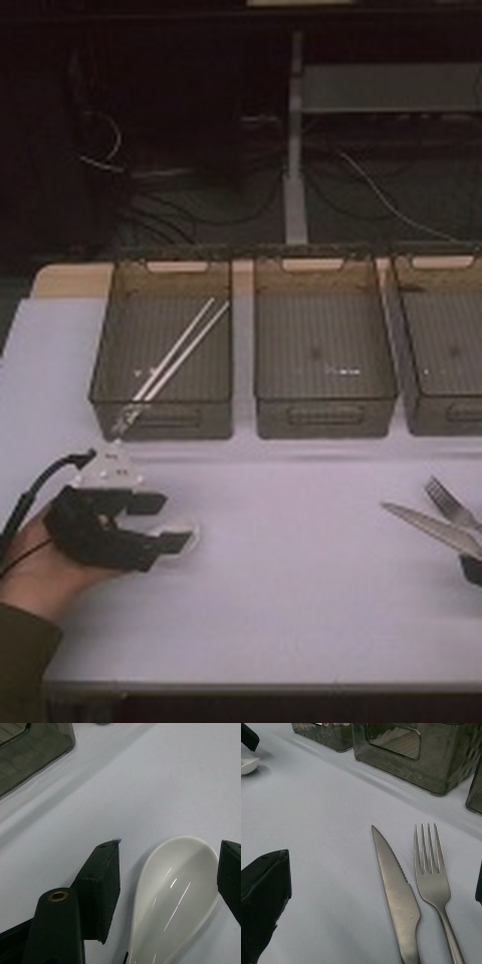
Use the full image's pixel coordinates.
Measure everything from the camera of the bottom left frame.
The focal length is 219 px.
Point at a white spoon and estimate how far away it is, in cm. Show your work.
Position in the image: (174, 893)
Edge pixels: (134, 896), (213, 906)
Apparent span = √((213 − 134)² + (906 − 896)²) = 80 px
Physical span ≈ 4.5 cm
Distance from the camera = focal length × physical span / apparent span = 219 × 4.5 / 80 = 12.3 cm
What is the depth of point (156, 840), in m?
0.15
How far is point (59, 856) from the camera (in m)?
0.14
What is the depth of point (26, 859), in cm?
13.3
